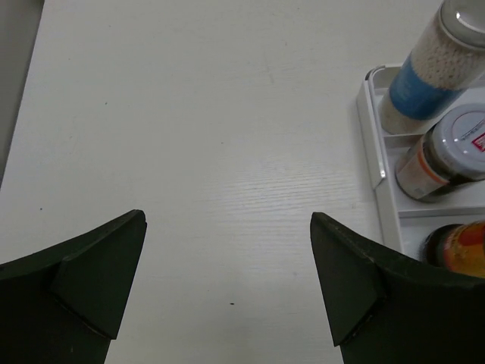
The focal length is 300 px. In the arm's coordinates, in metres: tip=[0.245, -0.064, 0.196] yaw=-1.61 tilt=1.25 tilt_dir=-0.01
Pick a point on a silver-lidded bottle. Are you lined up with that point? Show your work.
Silver-lidded bottle: at (445, 61)
Spot straight below the gripper: (248, 260)
Gap right in the picture ≈ 0.159 m
Gap up in the picture ≈ 0.131 m
Picture right, in the arm's axes = (cos(yaw), sin(yaw)) = (cos(-1.61), sin(-1.61)) = (-0.039, -0.999)
Picture up, in the arm's axes = (-sin(yaw), cos(yaw)) = (0.999, -0.039)
Move = gap right × picture right + gap up × picture up = 0.159 × (-0.039, -0.999) + 0.131 × (0.999, -0.039) = (0.125, -0.164) m
Goal = tip + move = (0.245, -0.064) + (0.125, -0.164) = (0.370, -0.228) m
Distance to move = √(0.125² + (-0.164)²) = 0.206 m
Lined up (within 0.02 m)? 0.206 ≥ 0.02, so no
